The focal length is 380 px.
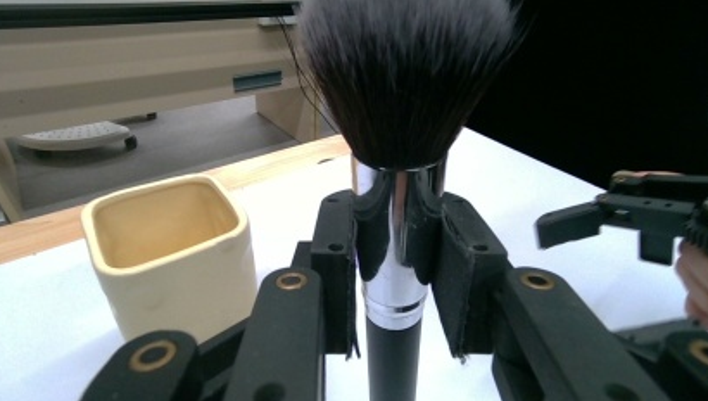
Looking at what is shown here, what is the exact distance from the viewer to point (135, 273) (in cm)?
18.5

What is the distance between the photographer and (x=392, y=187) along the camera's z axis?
8.3 centimetres

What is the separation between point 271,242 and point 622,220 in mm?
286

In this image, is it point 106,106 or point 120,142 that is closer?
point 106,106

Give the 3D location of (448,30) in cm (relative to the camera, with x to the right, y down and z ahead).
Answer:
(1.6, -2.9, 6.4)

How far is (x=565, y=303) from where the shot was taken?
0.063 m

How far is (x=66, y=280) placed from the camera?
31.2 cm

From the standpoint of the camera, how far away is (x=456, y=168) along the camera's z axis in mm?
525

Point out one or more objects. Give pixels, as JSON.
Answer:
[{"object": "cream square cup", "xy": [170, 253]}]

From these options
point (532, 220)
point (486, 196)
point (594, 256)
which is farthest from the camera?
point (486, 196)

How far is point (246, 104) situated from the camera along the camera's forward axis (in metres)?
2.312

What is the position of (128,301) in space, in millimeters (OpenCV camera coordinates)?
(-116, 52, 191)

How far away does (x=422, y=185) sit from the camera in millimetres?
83

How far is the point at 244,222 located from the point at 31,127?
1.331m

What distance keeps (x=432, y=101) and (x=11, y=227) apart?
0.492 m

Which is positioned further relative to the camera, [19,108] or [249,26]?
[249,26]

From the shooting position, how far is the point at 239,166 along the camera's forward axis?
0.518 m

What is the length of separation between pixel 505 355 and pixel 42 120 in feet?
4.908
